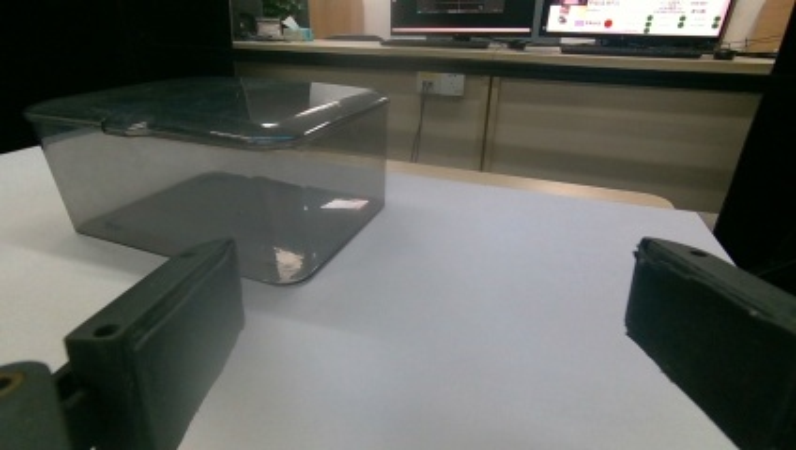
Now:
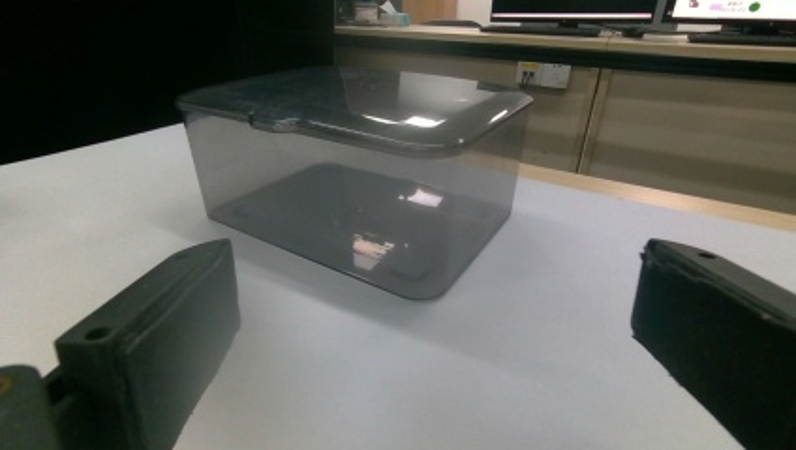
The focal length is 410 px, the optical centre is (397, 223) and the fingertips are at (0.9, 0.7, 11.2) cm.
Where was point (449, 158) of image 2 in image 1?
[297, 150]
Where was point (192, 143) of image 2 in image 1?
[48, 155]
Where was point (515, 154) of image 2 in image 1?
[380, 150]
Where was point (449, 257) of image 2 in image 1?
[314, 244]
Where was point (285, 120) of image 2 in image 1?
[138, 124]
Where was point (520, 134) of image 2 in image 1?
[382, 131]
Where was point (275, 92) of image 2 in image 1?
[134, 100]
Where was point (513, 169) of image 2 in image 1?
[379, 163]
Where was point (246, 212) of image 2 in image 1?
[120, 224]
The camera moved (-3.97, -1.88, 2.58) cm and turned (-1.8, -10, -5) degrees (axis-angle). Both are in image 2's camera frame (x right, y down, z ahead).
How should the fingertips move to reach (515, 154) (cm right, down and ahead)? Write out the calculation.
Match in image 1: (380, 150)
Lens distortion: small
Corrected for the turn = (380, 150) rotated by (1.8, 10, 5) degrees = (459, 138)
Shift in x = 459 - 515 = -56 px
Pixels from centre = 459 - 397 = 62 px
Depth = (focal length × move right - pixels from centre × move ahead) / shift = (410 × (-3.97) - 62 × 2.58) / (-56) = (-1627.7 - 159.96) / (-56) = -1787.66 / (-56) = 31.9 cm
Right of the camera = (x - centre x) × depth / focal length = (515 - 397) × 31.9 / 410 = 9.2 cm
Down from the camera = (y - centre y) × depth / focal length = (154 - 223) × 31.9 / 410 = -5.4 cm
Offset = (right, down, depth) - fingertips = (9.2, -5.4, 31.9) - (0.9, 0.7, 11.2) = (8.3, -6.1, 20.7) cm
Would closing now pinch that exact spot? no
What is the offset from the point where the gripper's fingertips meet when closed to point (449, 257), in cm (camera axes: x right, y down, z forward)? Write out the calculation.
Match in image 1: (314, 244)
Lens distortion: small
Corrected for the turn = (314, 244) rotated by (1.8, 10, 5) degrees = (386, 227)
Shift in x = 386 - 449 = -63 px
Pixels from centre = 386 - 397 = -11 px
Depth = (focal length × move right - pixels from centre × move ahead) / shift = (410 × (-3.97) - (-11) × 2.58) / (-63) = (-1627.7 - (-28.38)) / (-63) = -1599.32 / (-63) = 25.4 cm
Right of the camera = (x - centre x) × depth / focal length = (449 - 397) × 25.4 / 410 = 3.2 cm
Down from the camera = (y - centre y) × depth / focal length = (257 - 223) × 25.4 / 410 = 2.1 cm
Offset = (right, down, depth) - fingertips = (3.2, 2.1, 25.4) - (0.9, 0.7, 11.2) = (2.3, 1.4, 14.2) cm
Would closing now pinch that exact spot? no
